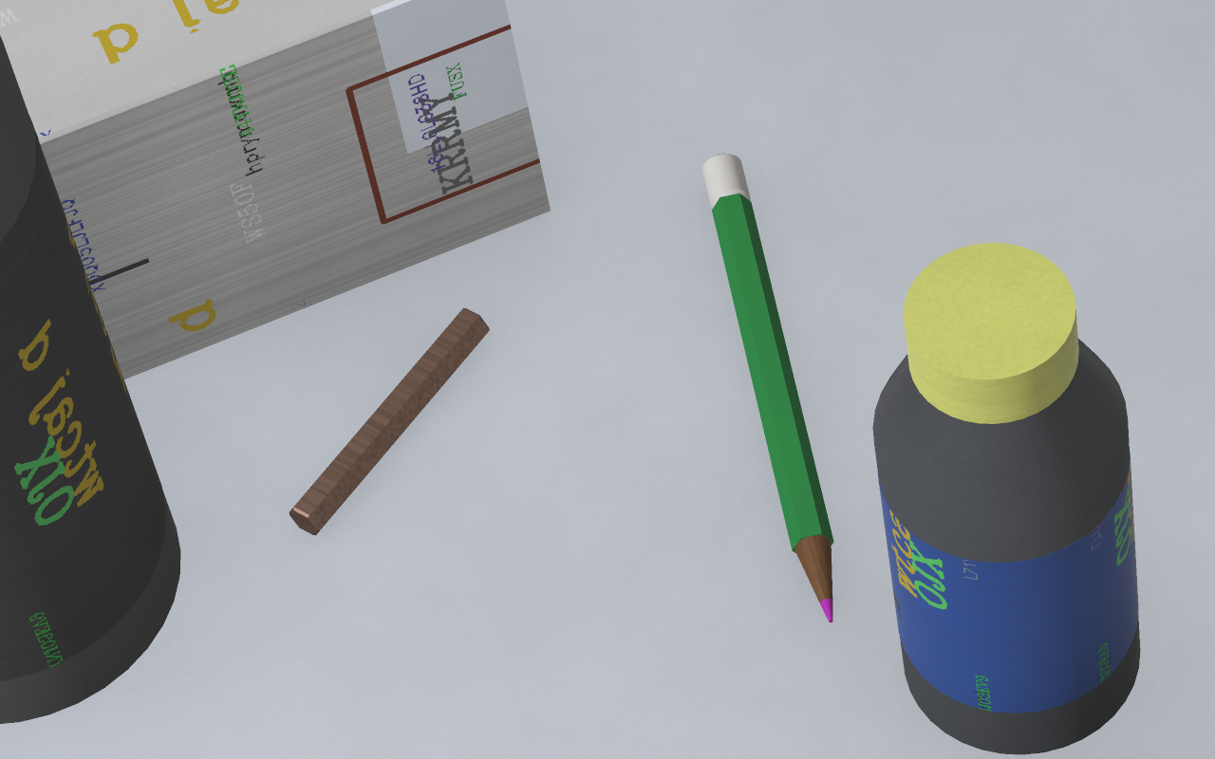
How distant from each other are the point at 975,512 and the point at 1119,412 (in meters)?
0.033

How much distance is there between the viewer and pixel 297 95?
2.895ft

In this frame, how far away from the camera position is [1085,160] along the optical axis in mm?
930

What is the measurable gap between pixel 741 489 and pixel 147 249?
13.0 centimetres

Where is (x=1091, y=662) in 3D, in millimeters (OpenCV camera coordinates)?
(90, 53, 827)

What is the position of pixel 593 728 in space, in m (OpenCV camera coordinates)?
(-0.003, 0.068, 0.861)

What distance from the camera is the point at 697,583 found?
878 millimetres

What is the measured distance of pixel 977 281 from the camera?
0.776 metres

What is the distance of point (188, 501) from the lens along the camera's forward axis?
0.906m

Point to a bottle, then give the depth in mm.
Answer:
[1007, 507], 783 mm

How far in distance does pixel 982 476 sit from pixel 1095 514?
2.6cm

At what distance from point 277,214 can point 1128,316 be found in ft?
0.573

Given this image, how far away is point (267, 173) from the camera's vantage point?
896mm

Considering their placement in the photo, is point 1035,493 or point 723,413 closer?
point 1035,493

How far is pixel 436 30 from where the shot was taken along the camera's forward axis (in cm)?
88.4

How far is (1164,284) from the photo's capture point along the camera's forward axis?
0.908 meters

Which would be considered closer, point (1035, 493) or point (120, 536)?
point (1035, 493)

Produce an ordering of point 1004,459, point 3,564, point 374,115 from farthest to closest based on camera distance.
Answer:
point 374,115
point 3,564
point 1004,459
